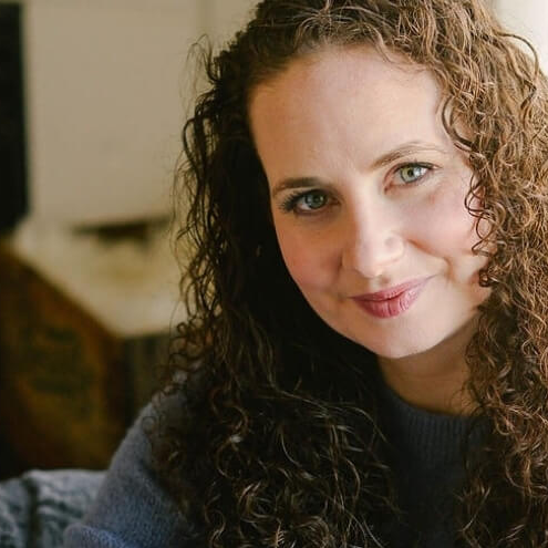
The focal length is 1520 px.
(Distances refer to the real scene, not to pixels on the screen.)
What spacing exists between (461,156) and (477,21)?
4.5 inches

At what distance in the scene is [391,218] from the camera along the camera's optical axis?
45.8 inches

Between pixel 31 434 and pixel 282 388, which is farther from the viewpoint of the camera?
pixel 31 434

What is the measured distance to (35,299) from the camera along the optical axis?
2.69 metres

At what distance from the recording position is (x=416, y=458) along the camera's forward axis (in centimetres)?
132

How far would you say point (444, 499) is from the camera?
1.29 meters

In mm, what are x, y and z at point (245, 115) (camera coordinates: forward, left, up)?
(1271, 24, 132)

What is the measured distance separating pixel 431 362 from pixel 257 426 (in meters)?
0.17

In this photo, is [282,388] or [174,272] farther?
[174,272]

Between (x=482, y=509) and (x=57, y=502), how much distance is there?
1.92ft

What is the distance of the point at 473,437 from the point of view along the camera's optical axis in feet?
4.14

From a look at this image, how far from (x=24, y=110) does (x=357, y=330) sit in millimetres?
1823

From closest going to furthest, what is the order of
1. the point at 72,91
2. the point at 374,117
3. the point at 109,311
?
the point at 374,117
the point at 109,311
the point at 72,91

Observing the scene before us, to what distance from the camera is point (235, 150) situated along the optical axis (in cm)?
131

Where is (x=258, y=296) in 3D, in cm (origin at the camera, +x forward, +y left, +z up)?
(135, 1, -2)

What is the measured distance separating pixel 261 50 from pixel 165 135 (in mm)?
1707

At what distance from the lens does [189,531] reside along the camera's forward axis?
4.42 feet

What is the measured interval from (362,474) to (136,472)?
21 cm

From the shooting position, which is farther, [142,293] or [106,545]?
[142,293]

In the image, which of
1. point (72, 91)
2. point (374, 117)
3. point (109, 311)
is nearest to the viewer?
point (374, 117)

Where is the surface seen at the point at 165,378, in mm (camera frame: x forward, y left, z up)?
(1410, 100, -97)

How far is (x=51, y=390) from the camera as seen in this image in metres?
2.68

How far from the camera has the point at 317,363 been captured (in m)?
1.34
